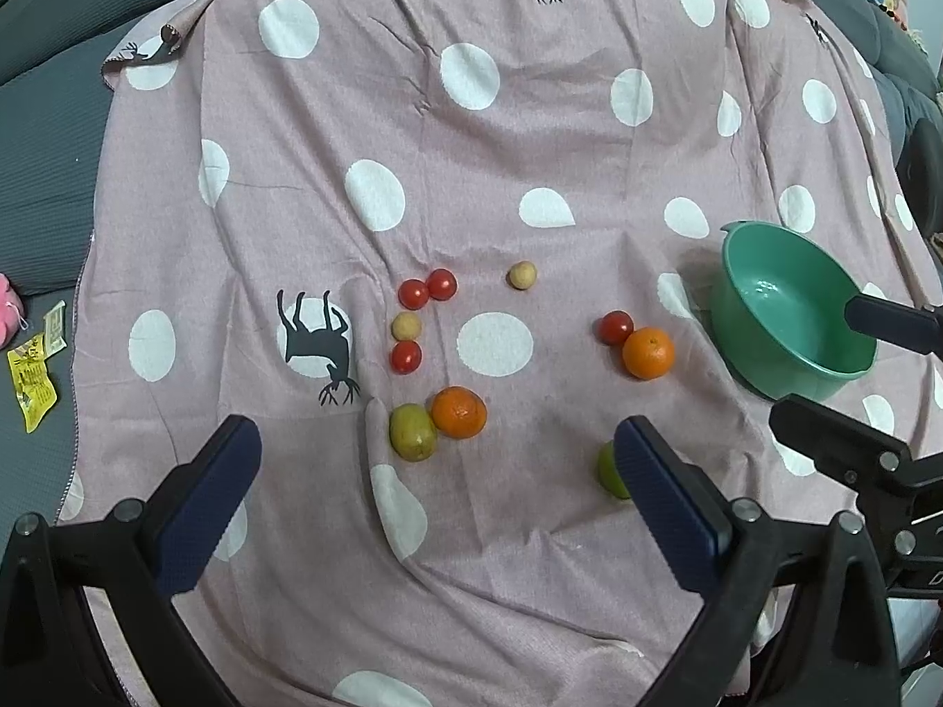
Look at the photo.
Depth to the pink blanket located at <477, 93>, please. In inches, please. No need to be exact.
16
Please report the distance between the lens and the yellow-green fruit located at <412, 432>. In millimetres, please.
290
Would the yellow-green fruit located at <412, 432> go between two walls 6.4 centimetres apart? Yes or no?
yes
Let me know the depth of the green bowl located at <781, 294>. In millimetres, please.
382
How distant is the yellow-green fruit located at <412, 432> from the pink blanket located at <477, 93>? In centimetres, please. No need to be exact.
33
